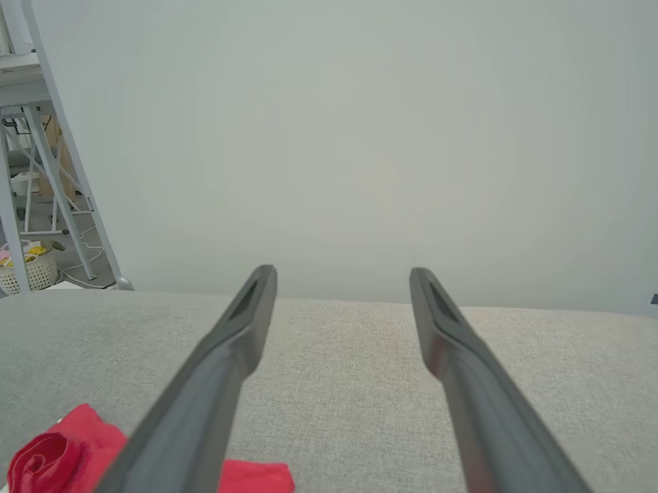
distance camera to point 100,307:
50.8cm
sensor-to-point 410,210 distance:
60.3cm
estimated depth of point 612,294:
56.9cm
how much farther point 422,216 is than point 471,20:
13.6cm
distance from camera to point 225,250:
75.4cm
